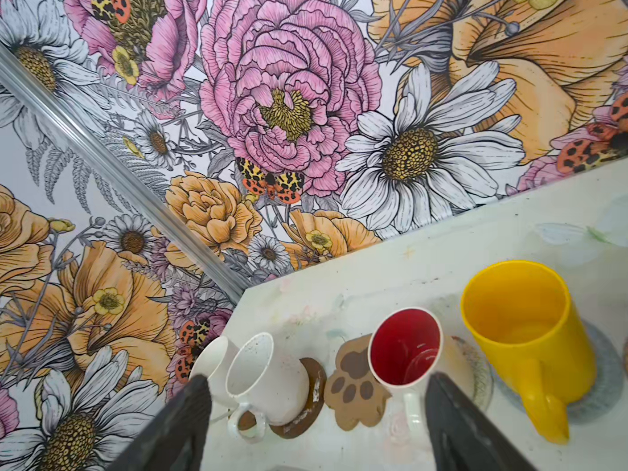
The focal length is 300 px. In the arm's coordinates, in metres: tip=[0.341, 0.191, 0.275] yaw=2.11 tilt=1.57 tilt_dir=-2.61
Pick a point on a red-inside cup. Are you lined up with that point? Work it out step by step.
Red-inside cup: at (408, 336)
Spot straight below the gripper: below the picture
Error right in the picture ≈ -0.021 m
Error up in the picture ≈ 0.190 m
Picture right, in the arm's axes = (cos(yaw), sin(yaw)) = (cos(2.11), sin(2.11)) = (-0.513, 0.858)
Picture up, in the arm's axes = (-sin(yaw), cos(yaw)) = (-0.858, -0.513)
Move = error right × picture right + error up × picture up = -0.021 × (-0.513, 0.858) + 0.190 × (-0.858, -0.513) = (-0.152, -0.115) m
Goal = tip + move = (0.341, 0.191) + (-0.152, -0.115) = (0.189, 0.076) m
Length of the move = √((-0.152)² + (-0.115)²) = 0.191 m
Lined up (within 0.02 m)? 0.191 ≥ 0.02, so no
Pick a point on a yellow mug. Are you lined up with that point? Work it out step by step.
Yellow mug: at (518, 347)
Spot straight below the gripper: below the picture
Error right in the picture ≈ 0.066 m
Error up in the picture ≈ 0.095 m
Picture right, in the arm's axes = (cos(yaw), sin(yaw)) = (cos(2.11), sin(2.11)) = (-0.513, 0.858)
Picture up, in the arm's axes = (-sin(yaw), cos(yaw)) = (-0.858, -0.513)
Move = error right × picture right + error up × picture up = 0.066 × (-0.513, 0.858) + 0.095 × (-0.858, -0.513) = (-0.115, 0.008) m
Goal = tip + move = (0.341, 0.191) + (-0.115, 0.008) = (0.226, 0.199) m
Length of the move = √((-0.115)² + 0.008²) = 0.115 m
Lined up (within 0.02 m)? 0.115 ≥ 0.02, so no
